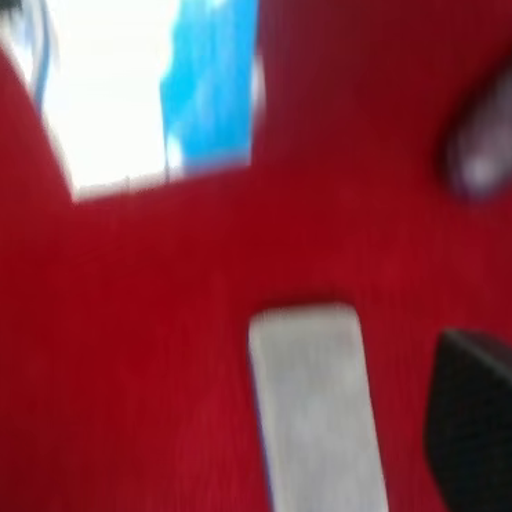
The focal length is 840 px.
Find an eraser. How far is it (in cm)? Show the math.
Pixel: (316, 411)
Edges: (261, 435), (373, 418)
Size in pixels = √((373 − 261)² + (435 − 418)²) = 113 px
Physical size ≈ 5.5 cm
Depth = focal length × physical size ÷ size in pixels = 840 × 5.5 ÷ 113 = 40.9 cm
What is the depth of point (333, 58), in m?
0.479
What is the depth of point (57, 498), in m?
0.416
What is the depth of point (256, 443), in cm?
43.1
